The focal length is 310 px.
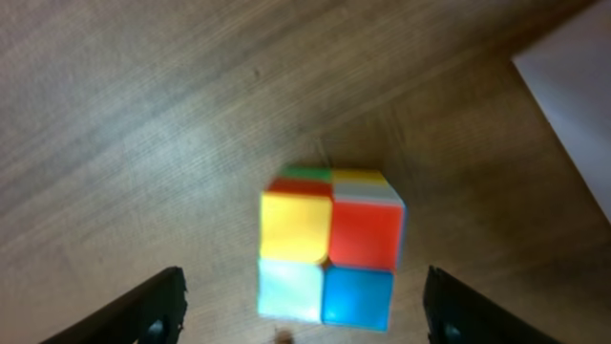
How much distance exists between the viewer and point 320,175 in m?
0.142

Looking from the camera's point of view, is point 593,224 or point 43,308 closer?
point 593,224

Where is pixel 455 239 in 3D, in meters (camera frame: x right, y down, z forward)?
(0.077, 0.034, 0.158)

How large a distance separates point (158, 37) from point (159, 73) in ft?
0.055

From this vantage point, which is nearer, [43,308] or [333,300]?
[333,300]

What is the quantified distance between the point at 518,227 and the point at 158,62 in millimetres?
199

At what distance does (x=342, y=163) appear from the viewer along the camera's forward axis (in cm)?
15.6

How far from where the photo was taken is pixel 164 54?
153 millimetres

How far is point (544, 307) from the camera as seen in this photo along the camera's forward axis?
0.529ft

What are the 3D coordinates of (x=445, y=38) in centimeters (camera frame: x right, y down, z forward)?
(6.3, -6.1, 14.0)

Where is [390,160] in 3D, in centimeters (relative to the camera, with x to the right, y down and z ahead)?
(4.2, -0.6, 15.3)

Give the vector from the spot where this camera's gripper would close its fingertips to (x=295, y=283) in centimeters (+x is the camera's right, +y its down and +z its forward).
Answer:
(-0.3, 0.7, 2.0)

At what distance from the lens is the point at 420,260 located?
0.163 meters

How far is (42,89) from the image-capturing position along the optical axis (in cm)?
16.3

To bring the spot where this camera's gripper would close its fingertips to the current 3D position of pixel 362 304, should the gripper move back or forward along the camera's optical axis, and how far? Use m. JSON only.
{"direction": "forward", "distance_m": 0.020}

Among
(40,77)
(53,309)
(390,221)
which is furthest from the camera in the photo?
(53,309)

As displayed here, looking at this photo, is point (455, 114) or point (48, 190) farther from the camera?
point (48, 190)

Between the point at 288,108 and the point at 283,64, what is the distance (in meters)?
0.021

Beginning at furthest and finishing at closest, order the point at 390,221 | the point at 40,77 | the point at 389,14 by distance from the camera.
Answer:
the point at 40,77 > the point at 389,14 > the point at 390,221

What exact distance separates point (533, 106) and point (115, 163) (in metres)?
0.213

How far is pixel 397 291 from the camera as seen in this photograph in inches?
6.60

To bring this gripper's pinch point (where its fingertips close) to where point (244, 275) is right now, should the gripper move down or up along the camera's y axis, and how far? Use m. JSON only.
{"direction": "down", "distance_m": 0.024}

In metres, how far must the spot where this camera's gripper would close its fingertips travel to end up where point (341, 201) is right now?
0.030

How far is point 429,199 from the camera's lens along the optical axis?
15.5cm

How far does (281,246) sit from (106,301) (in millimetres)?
145

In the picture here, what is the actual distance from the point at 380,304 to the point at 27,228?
206mm

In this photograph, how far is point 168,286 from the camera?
8.4 centimetres
